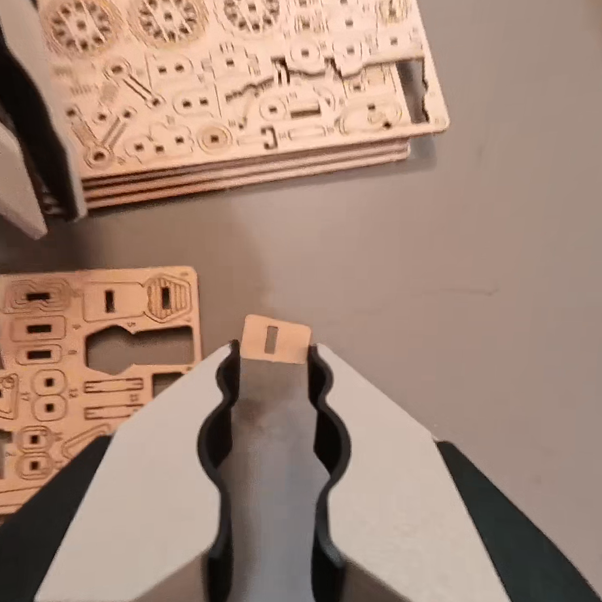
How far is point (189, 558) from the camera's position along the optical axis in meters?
0.062

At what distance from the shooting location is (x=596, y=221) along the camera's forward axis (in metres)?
0.222

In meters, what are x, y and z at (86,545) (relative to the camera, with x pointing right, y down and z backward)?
(-0.034, 0.038, -0.063)

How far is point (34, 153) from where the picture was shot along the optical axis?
159 mm

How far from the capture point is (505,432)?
0.597ft

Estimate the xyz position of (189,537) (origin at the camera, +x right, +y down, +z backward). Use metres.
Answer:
(-0.018, 0.038, -0.065)

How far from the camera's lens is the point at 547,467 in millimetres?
178

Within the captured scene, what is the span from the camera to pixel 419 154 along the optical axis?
0.224 meters

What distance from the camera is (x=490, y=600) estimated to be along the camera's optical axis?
5.8 cm

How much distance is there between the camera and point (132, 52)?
0.693 feet

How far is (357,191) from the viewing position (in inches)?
8.43
